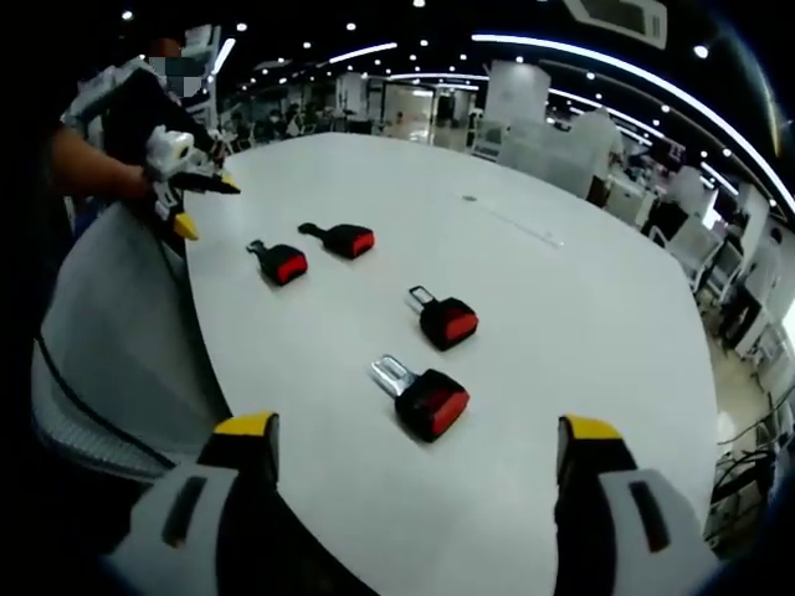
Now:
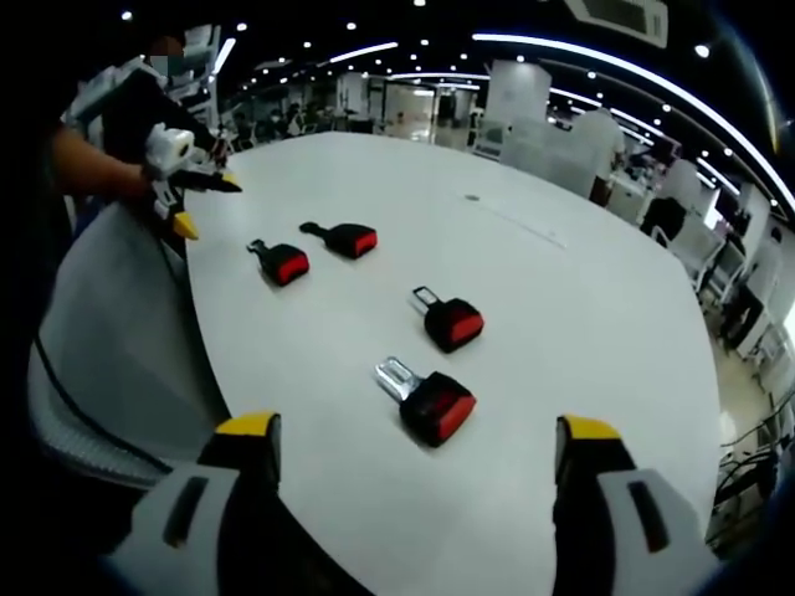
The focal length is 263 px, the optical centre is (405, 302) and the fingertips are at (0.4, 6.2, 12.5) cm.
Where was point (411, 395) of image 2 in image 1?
[406, 391]
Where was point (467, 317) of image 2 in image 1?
[462, 315]
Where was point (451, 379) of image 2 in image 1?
[446, 376]
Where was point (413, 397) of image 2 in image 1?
[408, 393]
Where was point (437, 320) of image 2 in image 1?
[433, 319]
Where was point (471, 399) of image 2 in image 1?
[465, 395]
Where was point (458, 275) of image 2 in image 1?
[455, 272]
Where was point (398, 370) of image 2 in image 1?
[393, 367]
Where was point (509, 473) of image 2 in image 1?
[505, 469]
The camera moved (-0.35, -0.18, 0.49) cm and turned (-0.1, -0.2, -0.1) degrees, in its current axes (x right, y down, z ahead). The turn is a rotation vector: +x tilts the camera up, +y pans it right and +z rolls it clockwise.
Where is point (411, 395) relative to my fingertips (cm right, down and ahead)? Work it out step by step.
Same point in image 1: (406, 391)
Lens distortion: small
Without the rotation = (406, 391) rotated by (0.1, 0.2, 0.1) degrees = (407, 390)
Disparity in y = 390 - 395 = -5 px, too small to triangulate
Estimated depth: about 20.0 cm
Right of the camera: about 0.5 cm
Down from the camera: about 7.4 cm
Offset = (right, down, depth) - fingertips = (0.5, 7.4, 20.0) - (0.4, 6.2, 12.5) = (0.1, 1.2, 7.5) cm
Between the fingers? no
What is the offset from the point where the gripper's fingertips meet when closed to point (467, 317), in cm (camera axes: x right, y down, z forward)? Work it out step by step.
Same point in image 1: (462, 315)
Lens distortion: small
Without the rotation = (462, 315) rotated by (0.1, 0.2, 0.1) degrees = (463, 315)
Disparity in x = 463 - 467 = -4 px, too small to triangulate
Estimated depth: about 25.8 cm
Right of the camera = (x - centre x) * depth / focal length = (467 - 405) * 25.8 / 263 = 6.1 cm
Down from the camera = (y - centre y) * depth / focal length = (317 - 302) * 25.8 / 263 = 1.5 cm
Offset = (right, down, depth) - fingertips = (6.1, 1.5, 25.8) - (0.4, 6.2, 12.5) = (5.7, -4.7, 13.3) cm
Between the fingers? no
